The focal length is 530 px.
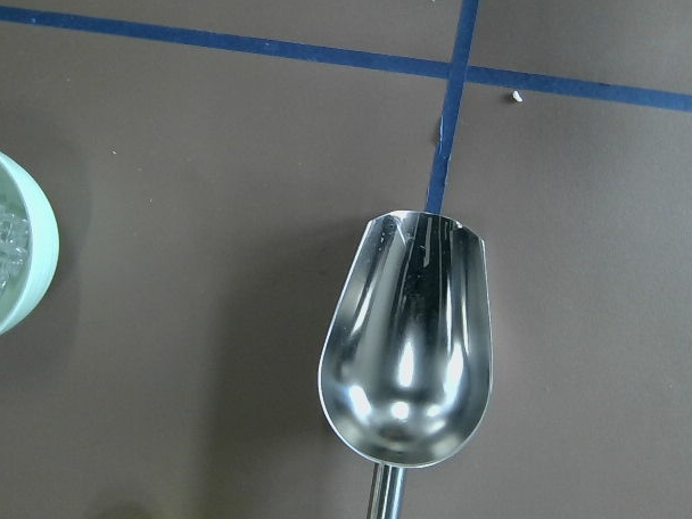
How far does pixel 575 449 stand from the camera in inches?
12.83

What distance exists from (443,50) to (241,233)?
0.174m

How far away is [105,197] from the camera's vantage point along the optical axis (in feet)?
1.177

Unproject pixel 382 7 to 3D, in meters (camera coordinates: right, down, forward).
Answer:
(0.023, -0.160, 0.334)

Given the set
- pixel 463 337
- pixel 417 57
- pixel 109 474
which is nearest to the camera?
pixel 463 337

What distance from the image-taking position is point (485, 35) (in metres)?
0.327

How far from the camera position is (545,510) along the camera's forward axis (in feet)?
1.079

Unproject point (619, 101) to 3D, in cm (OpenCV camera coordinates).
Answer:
(16.7, -9.6, 31.8)

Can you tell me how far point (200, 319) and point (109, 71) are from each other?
17.8 cm

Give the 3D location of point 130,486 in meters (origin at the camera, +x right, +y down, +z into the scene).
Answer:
(-0.147, 0.155, 0.361)

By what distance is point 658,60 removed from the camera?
1.033 feet

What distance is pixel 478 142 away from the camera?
1.078ft

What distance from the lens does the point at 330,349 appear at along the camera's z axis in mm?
309

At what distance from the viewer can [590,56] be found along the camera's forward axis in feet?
1.048

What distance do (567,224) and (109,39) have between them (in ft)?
1.060

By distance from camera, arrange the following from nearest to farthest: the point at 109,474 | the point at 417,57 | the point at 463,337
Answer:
the point at 463,337, the point at 417,57, the point at 109,474

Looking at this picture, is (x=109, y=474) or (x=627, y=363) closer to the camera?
(x=627, y=363)

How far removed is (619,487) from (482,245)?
0.174 metres

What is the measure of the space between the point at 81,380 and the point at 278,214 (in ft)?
0.585

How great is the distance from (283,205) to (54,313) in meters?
0.177

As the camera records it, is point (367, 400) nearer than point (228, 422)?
Yes

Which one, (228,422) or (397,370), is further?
(228,422)

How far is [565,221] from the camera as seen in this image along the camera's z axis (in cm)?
32.4
